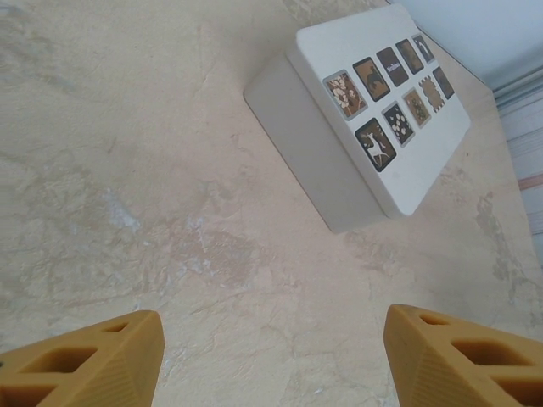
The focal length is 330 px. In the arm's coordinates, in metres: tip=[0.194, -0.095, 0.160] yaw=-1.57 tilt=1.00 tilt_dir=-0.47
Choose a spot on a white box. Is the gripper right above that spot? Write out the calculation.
White box: pixel (319, 99)
Spot straight below the gripper: (132, 328)
Offset right in the image ≈ 0.098 m
Offset up in the image ≈ 0.173 m
Image right, in the arm's axes = (cos(yaw), sin(yaw)) = (cos(-1.57), sin(-1.57)) = (0.001, -1.000)
Image up, in the arm's axes = (-sin(yaw), cos(yaw)) = (1.000, 0.001)
Move = offset right × image right + offset up × image up = 0.098 × (0.001, -1.000) + 0.173 × (1.000, 0.001) = (0.173, -0.098) m
New position = tip + move = (0.194, -0.095) + (0.173, -0.098) = (0.367, -0.193) m
Distance to move = √(0.173² + (-0.098)²) = 0.199 m
Lined up (within 0.02 m)? 0.199 ≥ 0.02, so no
